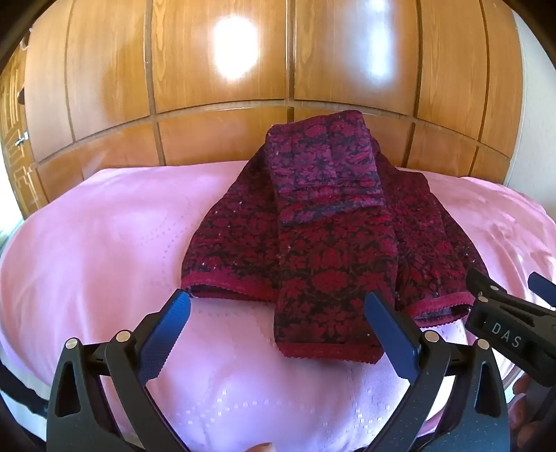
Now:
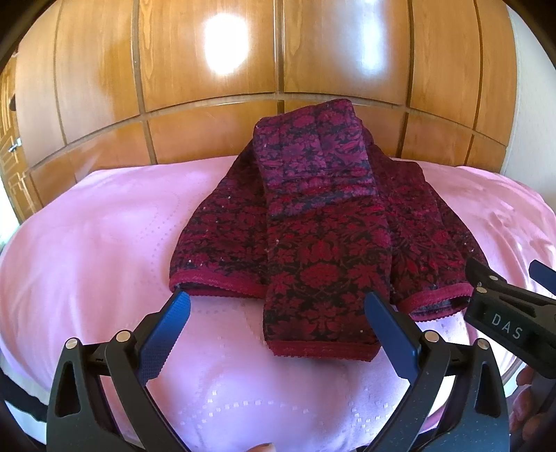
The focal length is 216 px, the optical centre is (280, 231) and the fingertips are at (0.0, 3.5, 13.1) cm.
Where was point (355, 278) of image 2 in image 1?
[363, 285]
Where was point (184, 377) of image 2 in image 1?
[192, 377]
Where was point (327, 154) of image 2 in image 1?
[338, 165]
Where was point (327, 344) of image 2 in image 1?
[335, 347]
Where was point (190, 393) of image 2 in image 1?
[199, 392]
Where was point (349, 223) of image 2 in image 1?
[358, 232]
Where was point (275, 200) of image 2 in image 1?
[287, 207]
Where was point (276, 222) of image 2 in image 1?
[287, 228]
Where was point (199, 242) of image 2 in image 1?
[211, 246]
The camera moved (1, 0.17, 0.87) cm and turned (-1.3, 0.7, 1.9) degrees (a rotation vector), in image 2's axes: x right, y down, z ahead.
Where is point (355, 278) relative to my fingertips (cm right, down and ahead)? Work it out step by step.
In image 1: (363, 285)
Lens distortion: small
Without the rotation = (363, 285) rotated by (1.3, -0.7, -1.9) degrees = (361, 277)
Parallax in x = 361 − 355 = 6 px, too small to triangulate
Estimated depth ≈ 16.9 cm
Right of the camera ≈ 6.2 cm
Down from the camera ≈ 3.9 cm
From the fingertips = (right, down, depth) − fingertips = (6.2, 3.9, 16.9) − (0.0, 3.5, 13.1) = (6.2, 0.4, 3.8) cm
Would closing now pinch that exact spot? no
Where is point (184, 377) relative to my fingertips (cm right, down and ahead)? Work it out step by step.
In image 1: (192, 377)
Lens distortion: too large to triangulate
Estimated depth ≈ 15.1 cm
Right of the camera ≈ -8.9 cm
Down from the camera ≈ 13.6 cm
From the fingertips = (right, down, depth) − fingertips = (-8.9, 13.6, 15.1) − (0.0, 3.5, 13.1) = (-8.9, 10.1, 2.0) cm
Would closing now pinch that exact spot? no
